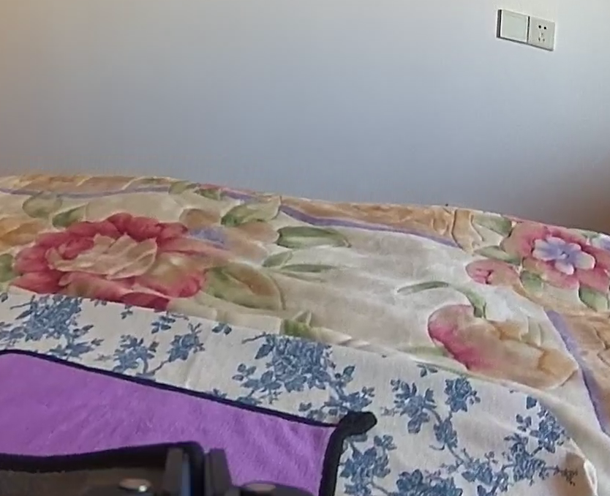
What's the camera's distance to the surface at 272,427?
33.6cm.
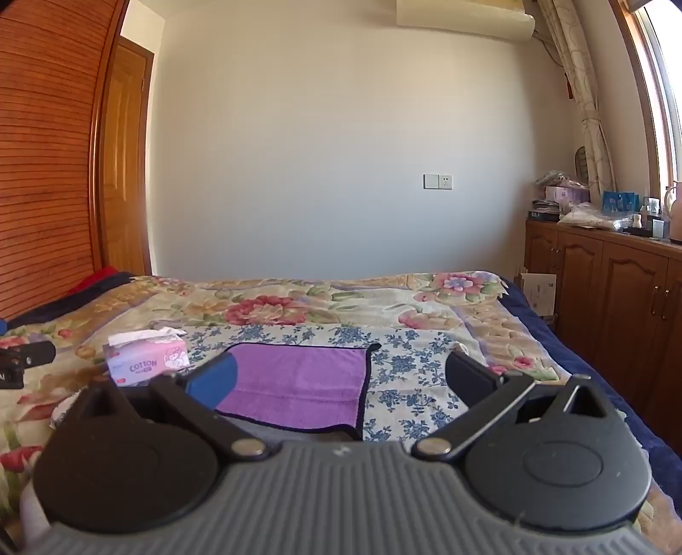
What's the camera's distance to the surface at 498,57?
145.0cm.
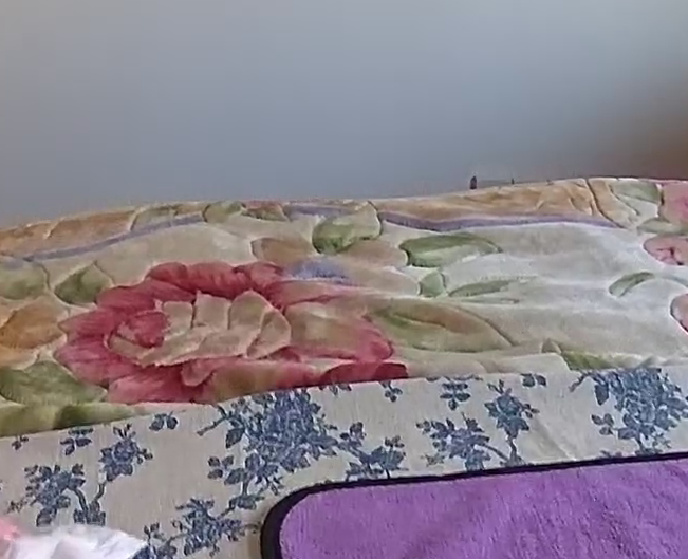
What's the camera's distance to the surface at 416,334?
61.3cm.
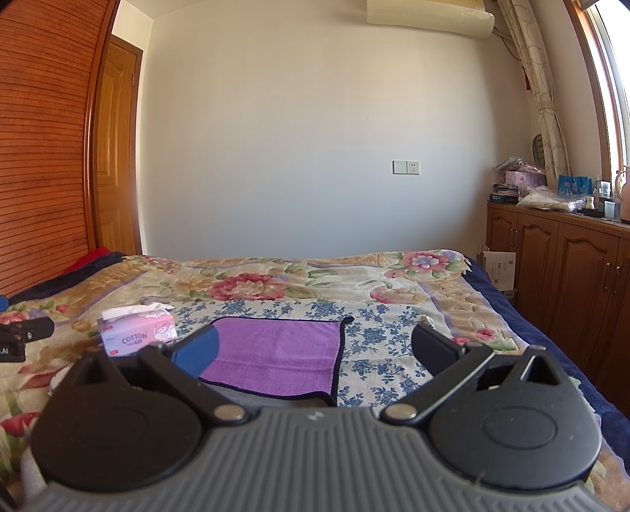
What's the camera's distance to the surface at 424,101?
157.9cm.
